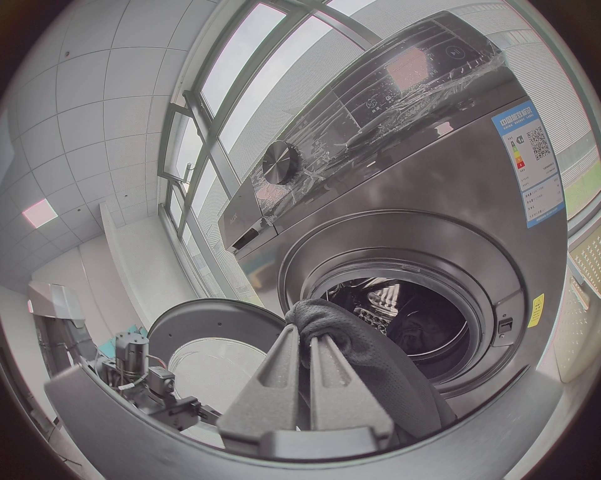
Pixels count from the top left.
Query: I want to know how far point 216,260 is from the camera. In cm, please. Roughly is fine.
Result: 236 cm
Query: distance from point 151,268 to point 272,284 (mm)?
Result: 3912 mm
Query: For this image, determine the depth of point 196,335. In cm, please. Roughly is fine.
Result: 28 cm
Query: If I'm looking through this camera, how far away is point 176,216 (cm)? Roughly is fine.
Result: 298 cm
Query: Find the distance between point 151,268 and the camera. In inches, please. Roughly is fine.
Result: 105 in
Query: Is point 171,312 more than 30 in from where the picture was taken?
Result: nope
